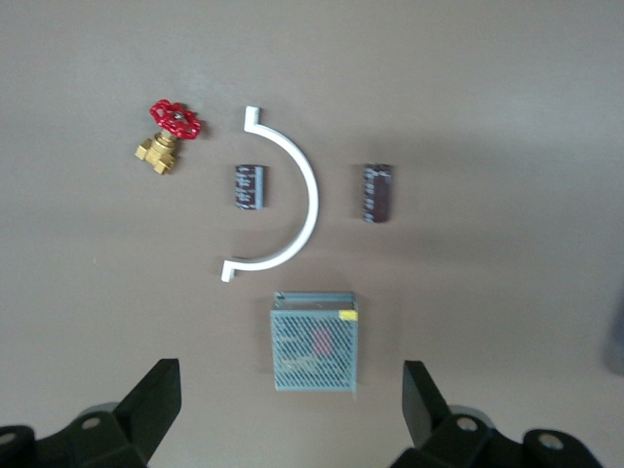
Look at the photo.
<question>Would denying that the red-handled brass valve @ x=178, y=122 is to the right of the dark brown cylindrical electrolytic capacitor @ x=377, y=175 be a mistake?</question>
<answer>no</answer>
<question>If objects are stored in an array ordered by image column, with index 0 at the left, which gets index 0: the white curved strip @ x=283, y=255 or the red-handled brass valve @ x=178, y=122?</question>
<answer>the red-handled brass valve</answer>
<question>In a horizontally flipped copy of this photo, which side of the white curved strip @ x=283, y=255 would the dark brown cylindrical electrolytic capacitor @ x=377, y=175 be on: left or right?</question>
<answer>left</answer>
